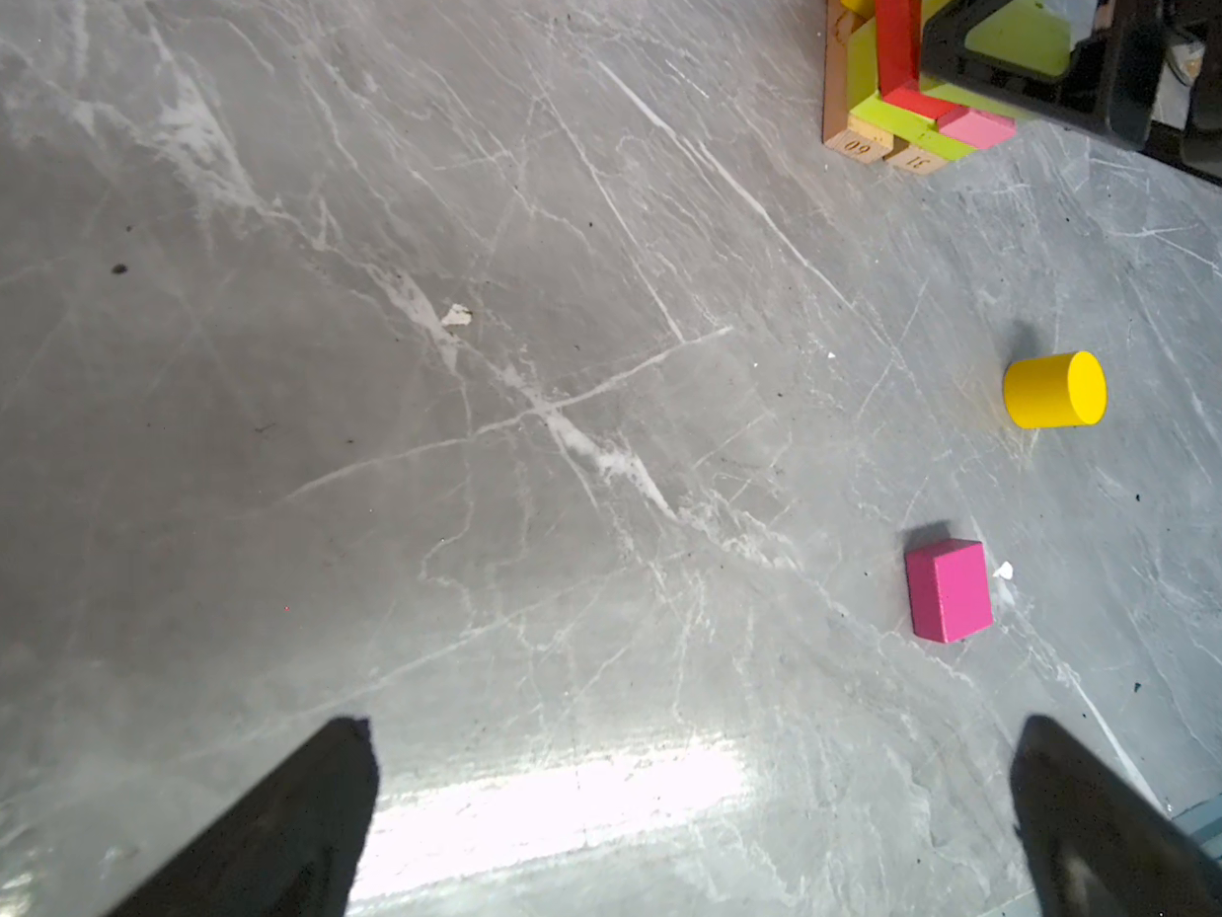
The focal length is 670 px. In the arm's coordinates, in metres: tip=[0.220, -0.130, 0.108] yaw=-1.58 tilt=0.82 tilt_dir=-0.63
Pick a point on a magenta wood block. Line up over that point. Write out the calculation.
Magenta wood block: pixel (951, 591)
Where the gripper would land: (490, 639)
Offset right in the picture ≈ 0.168 m
Offset up in the picture ≈ 0.002 m
Picture right, in the arm's axes = (cos(yaw), sin(yaw)) = (cos(-1.58), sin(-1.58)) = (-0.009, -1.000)
Picture up, in the arm's axes = (-sin(yaw), cos(yaw)) = (1.000, -0.009)
Move = offset right × picture right + offset up × picture up = 0.168 × (-0.009, -1.000) + 0.002 × (1.000, -0.009) = (0.000, -0.168) m
Goal = tip + move = (0.220, -0.130) + (0.000, -0.168) = (0.220, -0.298) m
Distance to move = √(0.000² + (-0.168)²) = 0.168 m
Lined up before moving (within 0.02 m)? 0.168 ≥ 0.02, so no
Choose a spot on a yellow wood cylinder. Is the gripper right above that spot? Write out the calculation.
Yellow wood cylinder: pixel (1054, 391)
Where the gripper would land: (490, 639)
Offset right in the picture ≈ 0.229 m
Offset up in the picture ≈ 0.075 m
Picture right, in the arm's axes = (cos(yaw), sin(yaw)) = (cos(-1.58), sin(-1.58)) = (-0.009, -1.000)
Picture up, in the arm's axes = (-sin(yaw), cos(yaw)) = (1.000, -0.009)
Move = offset right × picture right + offset up × picture up = 0.229 × (-0.009, -1.000) + 0.075 × (1.000, -0.009) = (0.073, -0.230) m
Goal = tip + move = (0.220, -0.130) + (0.073, -0.230) = (0.293, -0.360) m
Distance to move = √(0.073² + (-0.230)²) = 0.241 m
Lined up (within 0.02 m)? 0.241 ≥ 0.02, so no
